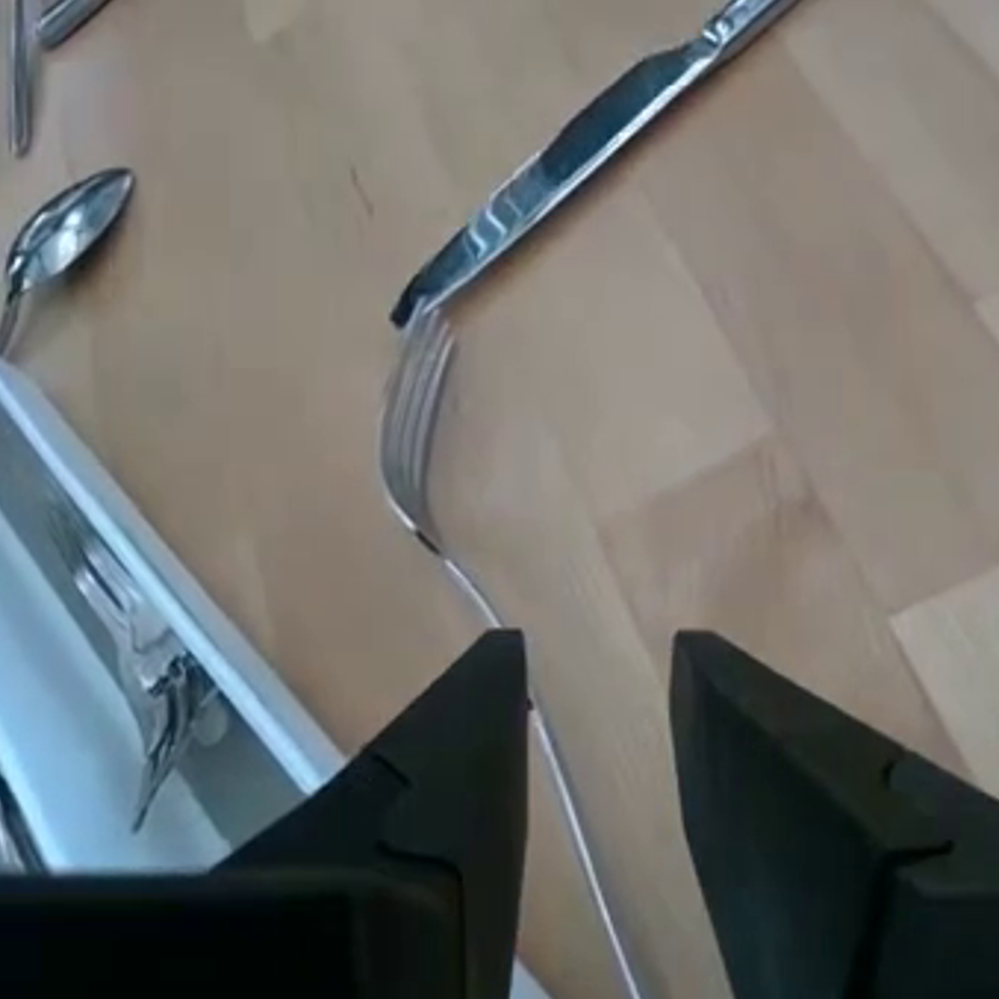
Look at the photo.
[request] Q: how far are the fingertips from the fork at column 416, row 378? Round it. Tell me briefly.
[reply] roughly 18 centimeters
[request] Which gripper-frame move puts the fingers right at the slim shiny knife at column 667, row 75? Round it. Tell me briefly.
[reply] About 3 centimeters to the right, 8 centimeters up and 19 centimeters forward.
